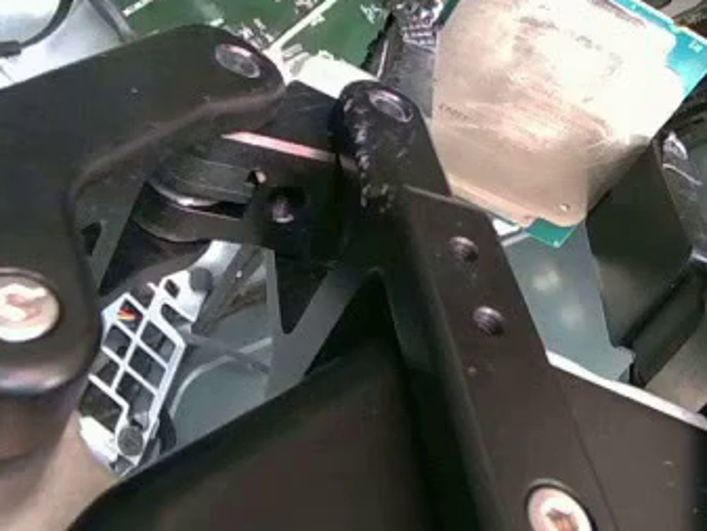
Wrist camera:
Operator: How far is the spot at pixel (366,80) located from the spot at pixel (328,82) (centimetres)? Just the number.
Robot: 0.9
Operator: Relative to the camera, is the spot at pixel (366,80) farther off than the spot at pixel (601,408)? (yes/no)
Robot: yes
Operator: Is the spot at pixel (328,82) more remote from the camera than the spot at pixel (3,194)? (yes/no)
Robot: yes
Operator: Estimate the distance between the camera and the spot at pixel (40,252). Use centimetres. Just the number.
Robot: 7.0
